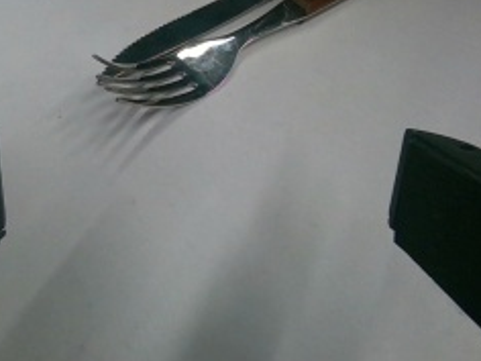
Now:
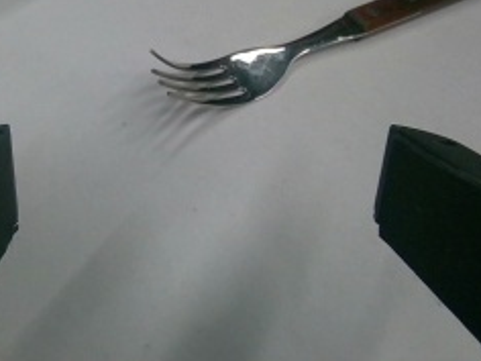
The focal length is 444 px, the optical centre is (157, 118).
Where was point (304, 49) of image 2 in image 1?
[251, 37]
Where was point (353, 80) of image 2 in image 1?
[295, 64]
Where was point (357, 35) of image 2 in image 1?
[300, 19]
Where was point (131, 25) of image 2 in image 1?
[70, 14]
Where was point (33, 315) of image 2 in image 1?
out of view
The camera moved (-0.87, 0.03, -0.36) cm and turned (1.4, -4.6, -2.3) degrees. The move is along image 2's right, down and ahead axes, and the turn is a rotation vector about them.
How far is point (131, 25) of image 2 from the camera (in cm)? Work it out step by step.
Same point in image 1: (70, 14)
Lens distortion: small
Without the rotation = (70, 14) rotated by (-1.4, 4.6, 2.3) degrees = (111, 24)
Shift in x = 111 - 131 = -20 px
Pixels from centre = 111 - 157 = -46 px
Depth = (focal length × move right - pixels from centre × move ahead) / shift = (444 × (-0.87) - (-46) × (-0.36)) / (-20) = (-386.28 - 16.56) / (-20) = -402.84 / (-20) = 20.1 cm
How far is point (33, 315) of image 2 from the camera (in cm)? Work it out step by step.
Same point in image 1: out of view, so can't triangulate
Depth by eye ≈ 11.9 cm
